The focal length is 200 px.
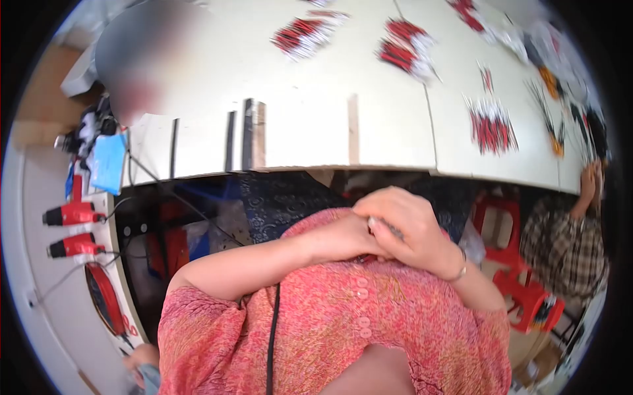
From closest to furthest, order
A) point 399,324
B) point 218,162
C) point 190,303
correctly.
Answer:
point 399,324 < point 190,303 < point 218,162

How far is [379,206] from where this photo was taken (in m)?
0.213

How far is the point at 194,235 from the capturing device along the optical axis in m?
0.924

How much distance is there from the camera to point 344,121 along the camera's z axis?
252 mm

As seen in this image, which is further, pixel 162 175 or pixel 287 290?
pixel 162 175

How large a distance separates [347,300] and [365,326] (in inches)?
1.44

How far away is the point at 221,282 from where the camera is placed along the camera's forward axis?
240mm

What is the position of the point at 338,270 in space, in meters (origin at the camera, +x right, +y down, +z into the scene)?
(0.036, 0.073, 0.237)

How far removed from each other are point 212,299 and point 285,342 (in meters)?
0.122

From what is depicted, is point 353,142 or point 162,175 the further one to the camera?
point 162,175

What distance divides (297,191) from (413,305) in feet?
1.088

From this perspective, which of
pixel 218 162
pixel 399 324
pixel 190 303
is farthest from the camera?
pixel 218 162

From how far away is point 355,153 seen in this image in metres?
0.250

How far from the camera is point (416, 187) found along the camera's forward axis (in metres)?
0.423

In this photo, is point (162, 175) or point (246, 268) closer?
point (246, 268)

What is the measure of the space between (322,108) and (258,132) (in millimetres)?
97

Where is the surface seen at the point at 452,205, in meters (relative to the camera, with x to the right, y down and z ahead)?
(0.331, -0.010, 0.380)

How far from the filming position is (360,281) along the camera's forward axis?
21.3 cm

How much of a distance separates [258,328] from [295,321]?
0.046 meters

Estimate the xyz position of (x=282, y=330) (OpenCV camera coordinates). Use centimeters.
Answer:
(-2.9, 13.0, 18.9)

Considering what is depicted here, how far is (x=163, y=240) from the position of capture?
0.868 meters

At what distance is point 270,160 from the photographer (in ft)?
0.889

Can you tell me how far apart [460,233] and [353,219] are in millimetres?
347
